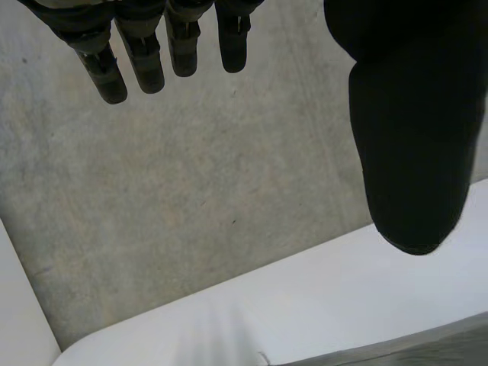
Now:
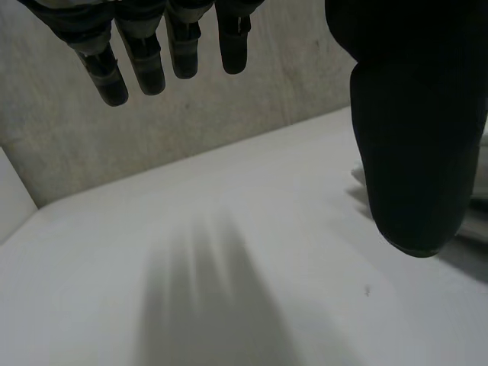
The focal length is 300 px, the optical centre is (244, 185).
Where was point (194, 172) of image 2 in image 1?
[248, 308]
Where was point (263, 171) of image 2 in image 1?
[345, 320]
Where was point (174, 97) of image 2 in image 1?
[219, 210]
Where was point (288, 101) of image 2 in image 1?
[346, 205]
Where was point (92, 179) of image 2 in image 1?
[125, 309]
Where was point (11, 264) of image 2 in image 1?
out of view
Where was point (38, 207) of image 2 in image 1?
[62, 350]
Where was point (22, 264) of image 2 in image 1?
out of view
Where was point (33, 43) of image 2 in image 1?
[73, 167]
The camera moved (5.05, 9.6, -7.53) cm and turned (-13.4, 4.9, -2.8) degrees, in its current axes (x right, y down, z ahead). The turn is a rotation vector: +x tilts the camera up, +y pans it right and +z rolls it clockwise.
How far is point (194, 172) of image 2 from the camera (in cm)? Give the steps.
Match in image 1: (248, 308)
Lens distortion: small
Without the rotation = (248, 308) rotated by (13.4, -4.9, 2.8) degrees = (219, 232)
Parallax in y = 232 - 172 = 60 px
Pixels from centre = 232 - 185 = 47 px
Depth = (focal length * move down - pixels from centre * move ahead) / parallax = (300 * 9.6 - 47 * (-7.53)) / 60 = (2880 - (-353.91)) / 60 = 3233.91 / 60 = 53.9 cm
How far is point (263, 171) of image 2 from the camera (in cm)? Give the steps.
Match in image 1: (345, 320)
Lens distortion: small
Without the rotation = (345, 320) rotated by (13.4, -4.9, 2.8) degrees = (307, 244)
Parallax in y = 244 - 171 = 73 px
Pixels from centre = 244 - 185 = 59 px
Depth = (focal length * move down - pixels from centre * move ahead) / parallax = (300 * 9.6 - 59 * (-7.53)) / 73 = (2880 - (-444.27)) / 73 = 3324.27 / 73 = 45.5 cm
